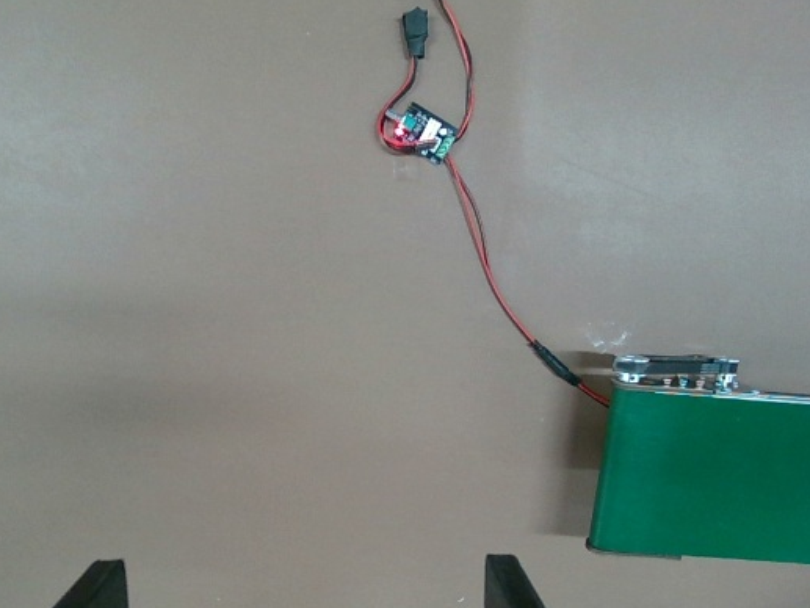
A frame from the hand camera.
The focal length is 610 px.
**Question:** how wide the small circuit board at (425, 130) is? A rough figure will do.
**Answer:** Around 3 cm, I'd say.

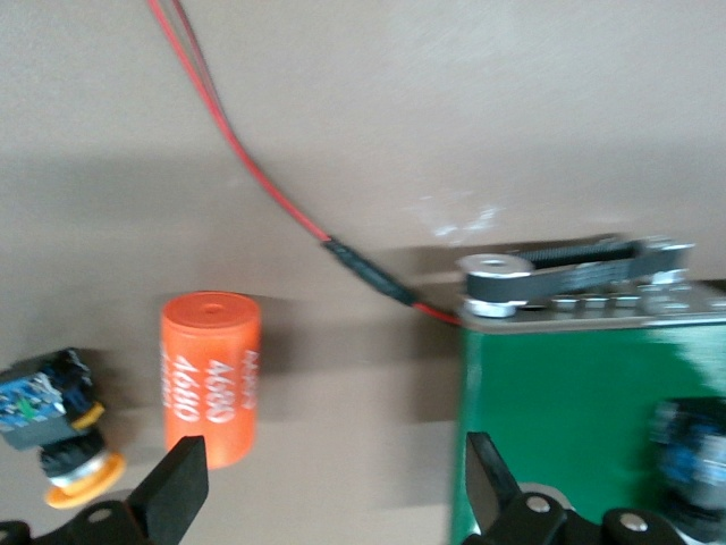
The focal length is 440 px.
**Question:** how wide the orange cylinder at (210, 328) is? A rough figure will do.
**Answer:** Around 5 cm, I'd say.

